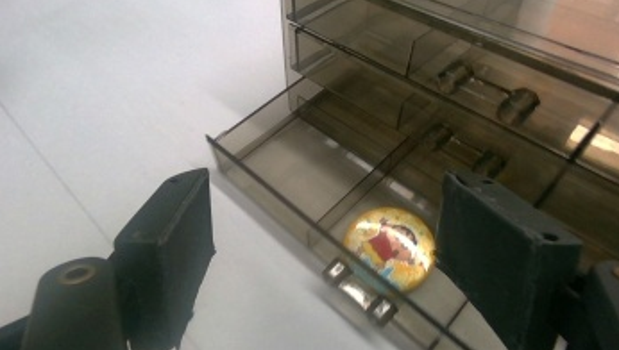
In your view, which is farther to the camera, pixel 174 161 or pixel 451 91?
pixel 174 161

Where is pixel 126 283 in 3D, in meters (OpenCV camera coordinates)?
(-0.032, 0.019, 0.067)

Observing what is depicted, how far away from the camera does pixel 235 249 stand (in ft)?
0.662

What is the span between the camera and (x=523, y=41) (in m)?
0.135

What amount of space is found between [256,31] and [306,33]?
14.2 centimetres

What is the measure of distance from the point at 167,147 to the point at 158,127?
21 mm

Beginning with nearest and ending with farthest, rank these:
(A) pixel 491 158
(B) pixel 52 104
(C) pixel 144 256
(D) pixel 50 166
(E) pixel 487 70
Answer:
(C) pixel 144 256 < (E) pixel 487 70 < (A) pixel 491 158 < (D) pixel 50 166 < (B) pixel 52 104

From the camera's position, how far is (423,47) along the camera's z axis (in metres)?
0.161

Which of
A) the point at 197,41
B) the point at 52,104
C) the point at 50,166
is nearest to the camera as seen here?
the point at 50,166

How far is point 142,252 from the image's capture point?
0.066m

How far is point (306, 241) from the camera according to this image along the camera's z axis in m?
0.194

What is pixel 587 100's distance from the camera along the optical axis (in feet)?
0.420

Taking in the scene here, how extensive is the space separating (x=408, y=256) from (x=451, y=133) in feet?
0.199

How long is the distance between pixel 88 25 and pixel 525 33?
14.12 inches

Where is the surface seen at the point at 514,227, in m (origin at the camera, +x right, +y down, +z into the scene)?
(0.038, 0.010, 0.074)

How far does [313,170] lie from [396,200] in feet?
0.165

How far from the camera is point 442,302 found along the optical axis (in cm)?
18.3

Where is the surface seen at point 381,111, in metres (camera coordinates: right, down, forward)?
(0.037, -0.032, 0.200)

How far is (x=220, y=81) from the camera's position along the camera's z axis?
29.0 centimetres

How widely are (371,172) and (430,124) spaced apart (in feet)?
0.144

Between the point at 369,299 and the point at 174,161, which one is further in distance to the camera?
the point at 174,161

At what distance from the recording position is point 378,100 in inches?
7.75

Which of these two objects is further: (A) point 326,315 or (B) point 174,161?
(B) point 174,161
